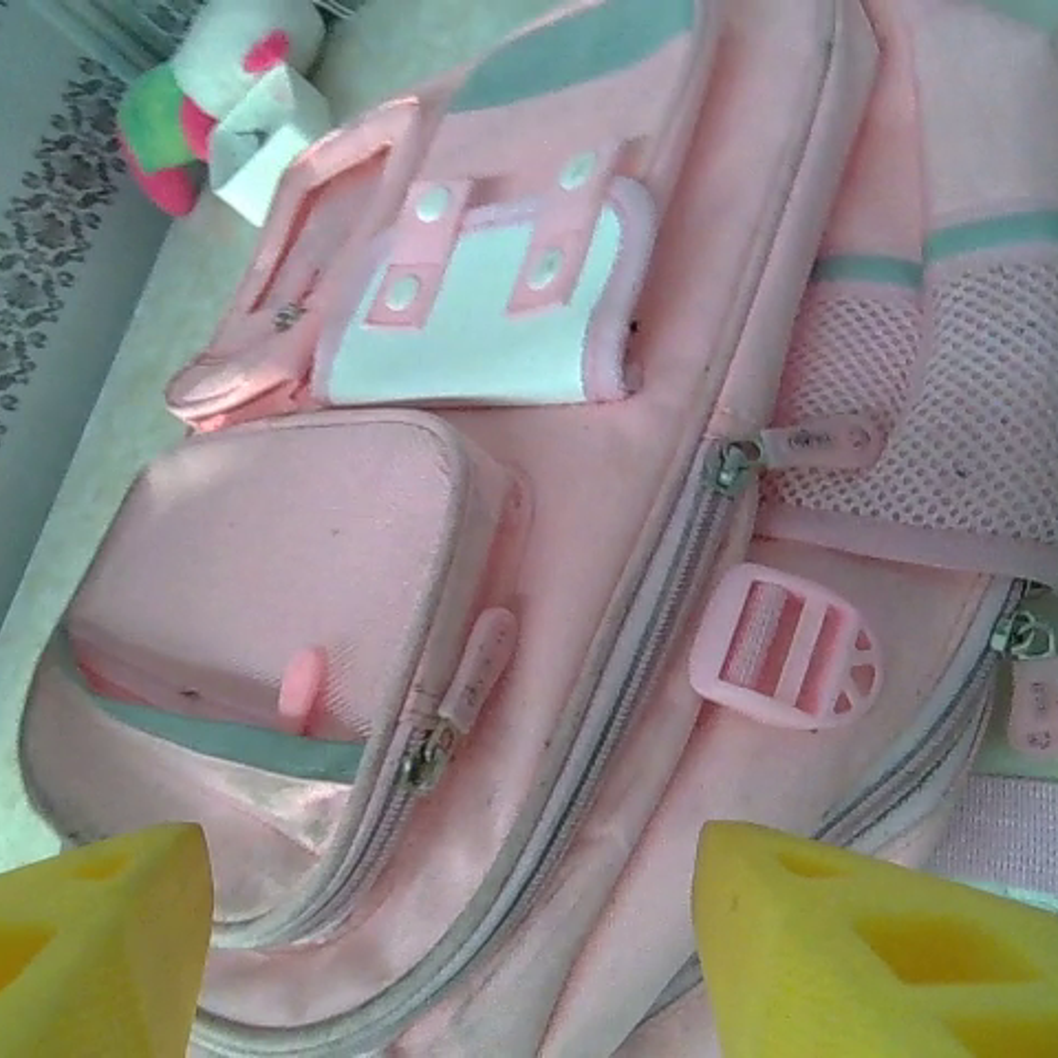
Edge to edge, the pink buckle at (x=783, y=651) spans 41mm.
